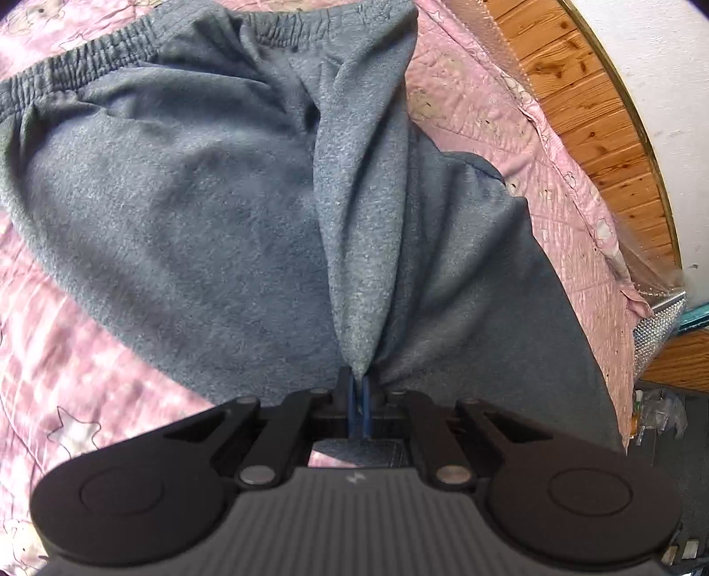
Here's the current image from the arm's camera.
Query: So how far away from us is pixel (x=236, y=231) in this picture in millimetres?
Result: It's roughly 138mm from the lens.
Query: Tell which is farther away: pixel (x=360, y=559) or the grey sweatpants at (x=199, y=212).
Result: Farther: the grey sweatpants at (x=199, y=212)
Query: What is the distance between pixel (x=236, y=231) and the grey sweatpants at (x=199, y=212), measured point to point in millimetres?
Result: Straight line: 19mm.
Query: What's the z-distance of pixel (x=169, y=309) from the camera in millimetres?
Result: 117mm or so.
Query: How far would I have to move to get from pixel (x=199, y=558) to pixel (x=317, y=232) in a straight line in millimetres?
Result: Just about 144mm.
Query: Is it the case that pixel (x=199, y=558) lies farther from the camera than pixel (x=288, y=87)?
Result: No.
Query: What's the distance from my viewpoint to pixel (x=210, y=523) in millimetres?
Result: Depth: 42mm.
